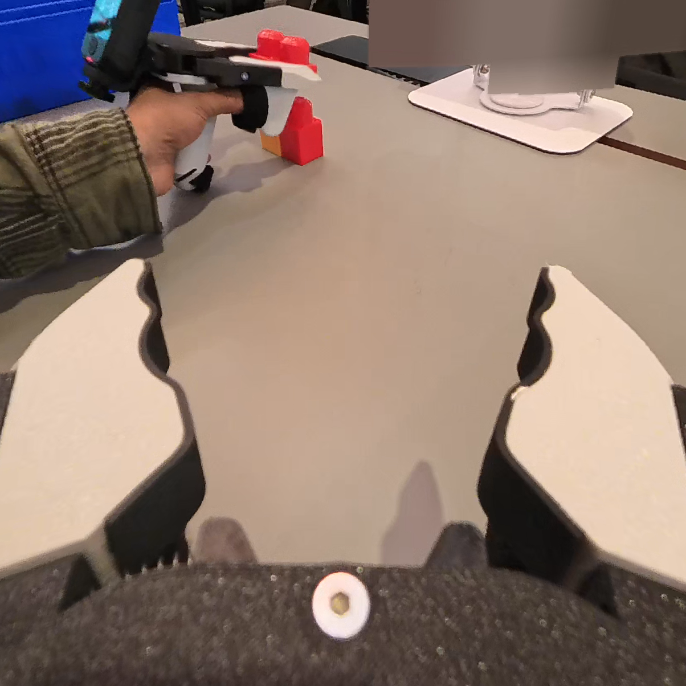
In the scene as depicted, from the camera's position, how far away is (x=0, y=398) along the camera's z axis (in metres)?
0.08

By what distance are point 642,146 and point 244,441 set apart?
486 mm

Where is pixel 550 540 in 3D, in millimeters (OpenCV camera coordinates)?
(29, 27, 68)

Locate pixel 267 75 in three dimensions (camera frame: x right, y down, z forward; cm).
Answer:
(-6.1, -21.6, 34.3)

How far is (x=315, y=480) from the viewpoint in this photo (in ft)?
0.79

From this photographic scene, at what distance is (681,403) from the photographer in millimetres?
81

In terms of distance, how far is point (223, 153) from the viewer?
467mm

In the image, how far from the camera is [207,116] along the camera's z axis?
0.35 m

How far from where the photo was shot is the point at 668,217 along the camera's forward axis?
0.37m

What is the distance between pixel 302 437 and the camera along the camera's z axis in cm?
25.5

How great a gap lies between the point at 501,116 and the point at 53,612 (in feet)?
1.88

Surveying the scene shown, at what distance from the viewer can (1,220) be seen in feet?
0.99

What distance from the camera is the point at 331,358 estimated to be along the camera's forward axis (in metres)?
0.29

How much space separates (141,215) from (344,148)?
22.9cm

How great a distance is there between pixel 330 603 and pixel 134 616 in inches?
0.81

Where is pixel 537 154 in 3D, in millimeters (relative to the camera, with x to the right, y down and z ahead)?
(199, -195, 447)
